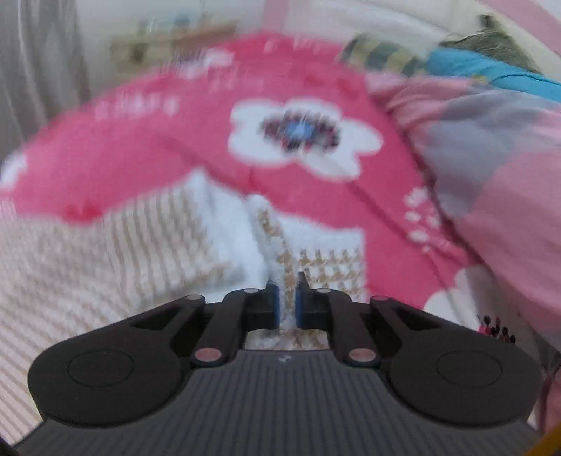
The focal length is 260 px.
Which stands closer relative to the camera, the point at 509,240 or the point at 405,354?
the point at 405,354

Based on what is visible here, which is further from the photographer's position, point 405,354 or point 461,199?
point 461,199

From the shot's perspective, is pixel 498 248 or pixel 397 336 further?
pixel 498 248

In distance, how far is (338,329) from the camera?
2.92 inches

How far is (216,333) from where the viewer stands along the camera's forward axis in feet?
0.233

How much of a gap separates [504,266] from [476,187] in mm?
95

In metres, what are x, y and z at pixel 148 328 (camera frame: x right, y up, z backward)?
(-0.045, -0.029, -0.074)

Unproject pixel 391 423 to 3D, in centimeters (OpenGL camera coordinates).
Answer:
(2.1, -3.6, -3.8)

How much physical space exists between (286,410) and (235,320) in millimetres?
40

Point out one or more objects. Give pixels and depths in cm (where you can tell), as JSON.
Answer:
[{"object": "piled bedding", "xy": [491, 147], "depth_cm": 21.7}, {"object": "flowered bedspread", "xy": [175, 140]}, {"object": "coat", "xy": [104, 252]}]

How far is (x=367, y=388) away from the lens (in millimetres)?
49

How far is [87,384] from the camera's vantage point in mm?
41

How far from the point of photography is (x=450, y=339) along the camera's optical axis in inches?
2.38

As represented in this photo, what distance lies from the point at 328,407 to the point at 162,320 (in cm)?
6.2

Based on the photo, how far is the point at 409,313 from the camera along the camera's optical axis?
0.265 ft

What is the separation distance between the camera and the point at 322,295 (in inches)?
4.03

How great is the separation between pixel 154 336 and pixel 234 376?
0.092 ft

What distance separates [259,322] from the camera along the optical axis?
3.85 inches
